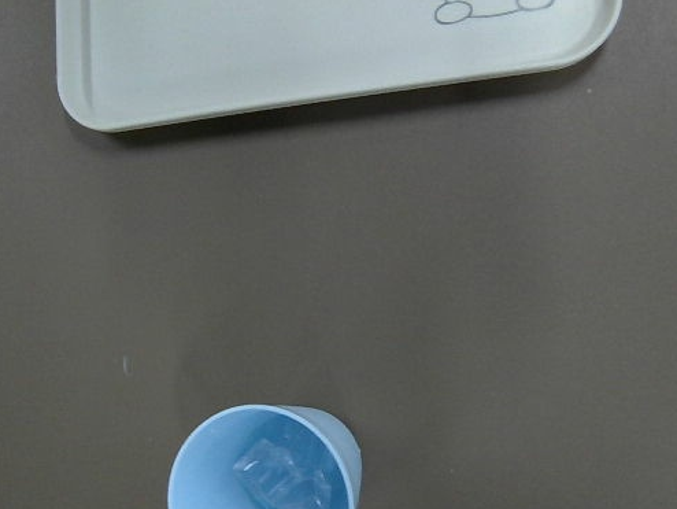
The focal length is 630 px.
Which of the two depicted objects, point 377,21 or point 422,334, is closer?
point 422,334

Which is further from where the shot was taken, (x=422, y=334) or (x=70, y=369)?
(x=70, y=369)

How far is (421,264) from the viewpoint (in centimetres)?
32.8

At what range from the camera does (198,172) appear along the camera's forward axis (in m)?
0.359

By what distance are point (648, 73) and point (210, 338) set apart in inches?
10.29

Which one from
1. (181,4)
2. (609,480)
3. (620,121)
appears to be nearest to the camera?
(609,480)

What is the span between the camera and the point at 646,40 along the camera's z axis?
32.0 centimetres

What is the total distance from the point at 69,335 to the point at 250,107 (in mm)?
167

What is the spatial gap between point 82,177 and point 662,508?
35.2cm

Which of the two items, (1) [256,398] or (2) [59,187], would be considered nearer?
(1) [256,398]

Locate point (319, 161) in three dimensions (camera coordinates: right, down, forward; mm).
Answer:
(-10, -50, 345)

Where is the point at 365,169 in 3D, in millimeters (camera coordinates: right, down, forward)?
(14, -45, 340)

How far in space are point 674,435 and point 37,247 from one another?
0.355 metres

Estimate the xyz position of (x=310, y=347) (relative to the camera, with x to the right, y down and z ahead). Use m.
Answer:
(-0.015, 0.049, 0.333)

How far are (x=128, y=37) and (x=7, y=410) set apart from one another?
23.1 centimetres

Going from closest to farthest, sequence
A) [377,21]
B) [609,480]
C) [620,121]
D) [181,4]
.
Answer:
1. [609,480]
2. [620,121]
3. [377,21]
4. [181,4]

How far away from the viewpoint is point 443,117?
13.21 inches

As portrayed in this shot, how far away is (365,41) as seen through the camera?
0.347 meters

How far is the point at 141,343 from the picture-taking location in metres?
0.353

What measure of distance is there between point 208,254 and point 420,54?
156 mm

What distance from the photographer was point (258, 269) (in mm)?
345

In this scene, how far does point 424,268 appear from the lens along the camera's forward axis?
327mm

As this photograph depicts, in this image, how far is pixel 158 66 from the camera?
0.371 metres
